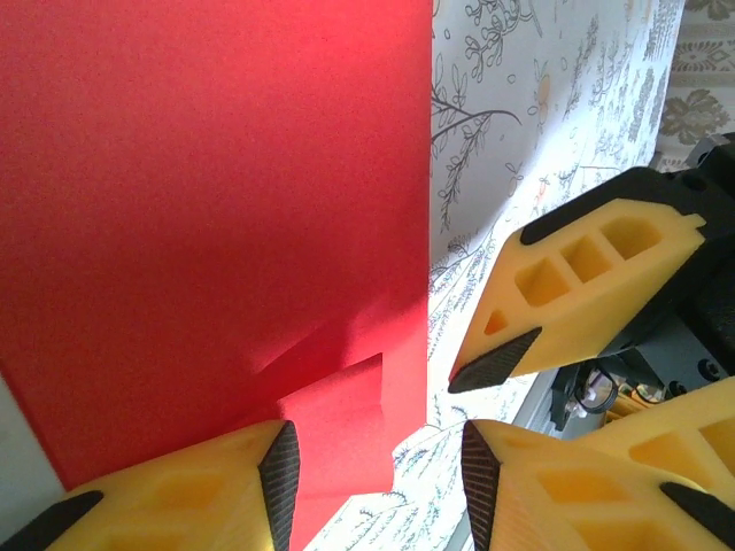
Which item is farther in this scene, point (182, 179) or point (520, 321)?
point (520, 321)

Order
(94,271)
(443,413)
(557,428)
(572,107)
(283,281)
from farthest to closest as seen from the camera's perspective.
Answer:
(557,428) → (572,107) → (443,413) → (283,281) → (94,271)

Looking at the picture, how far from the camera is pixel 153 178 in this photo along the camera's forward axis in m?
0.07

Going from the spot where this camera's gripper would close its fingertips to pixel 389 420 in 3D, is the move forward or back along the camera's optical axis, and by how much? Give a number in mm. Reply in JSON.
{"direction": "forward", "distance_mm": 51}

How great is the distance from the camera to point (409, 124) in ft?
0.37

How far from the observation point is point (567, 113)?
0.21m

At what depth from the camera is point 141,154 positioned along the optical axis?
0.06 meters

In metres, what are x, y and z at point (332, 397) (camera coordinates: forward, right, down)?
(0.104, -0.009, 0.028)

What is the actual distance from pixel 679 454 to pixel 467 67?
109mm

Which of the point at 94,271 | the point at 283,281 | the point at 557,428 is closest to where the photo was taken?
the point at 94,271

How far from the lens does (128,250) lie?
0.214 ft

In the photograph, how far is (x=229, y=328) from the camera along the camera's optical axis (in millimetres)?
84

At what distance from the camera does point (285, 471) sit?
0.08 metres

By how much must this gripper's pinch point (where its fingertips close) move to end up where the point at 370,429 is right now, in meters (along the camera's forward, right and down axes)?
(0.024, -0.002, 0.006)

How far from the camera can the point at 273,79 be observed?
7.8 centimetres

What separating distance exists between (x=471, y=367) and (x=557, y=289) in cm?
2.8

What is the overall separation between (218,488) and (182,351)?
0.076 ft

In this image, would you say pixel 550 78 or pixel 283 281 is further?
pixel 550 78

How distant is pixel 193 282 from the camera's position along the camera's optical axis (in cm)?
7.5

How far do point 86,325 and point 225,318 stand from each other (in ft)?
0.08

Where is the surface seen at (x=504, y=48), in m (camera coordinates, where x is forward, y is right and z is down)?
(0.145, 0.044, -0.074)

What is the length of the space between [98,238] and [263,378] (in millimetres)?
45

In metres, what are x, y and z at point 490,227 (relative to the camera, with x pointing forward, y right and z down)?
(0.173, 0.046, -0.019)

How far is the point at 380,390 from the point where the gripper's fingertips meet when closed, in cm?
2.3

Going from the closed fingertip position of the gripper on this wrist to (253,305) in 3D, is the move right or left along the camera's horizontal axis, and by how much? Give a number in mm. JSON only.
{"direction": "left", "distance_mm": 25}

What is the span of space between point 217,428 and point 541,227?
0.09m

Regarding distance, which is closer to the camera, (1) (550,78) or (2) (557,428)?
(1) (550,78)
